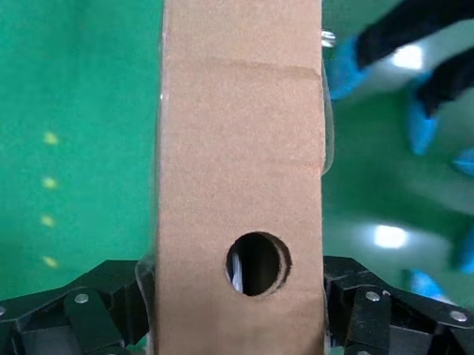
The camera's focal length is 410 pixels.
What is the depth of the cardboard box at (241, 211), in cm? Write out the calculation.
True span ≈ 4.9 cm
Edge pixels: (157, 211), (320, 211)
Apparent span = 320 - 157 = 163 px
Distance from the camera = focal length * true span / apparent span = 410 * 4.9 / 163 = 12.3 cm
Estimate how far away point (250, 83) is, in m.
0.12
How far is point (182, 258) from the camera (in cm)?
11.8
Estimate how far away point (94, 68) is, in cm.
53.8
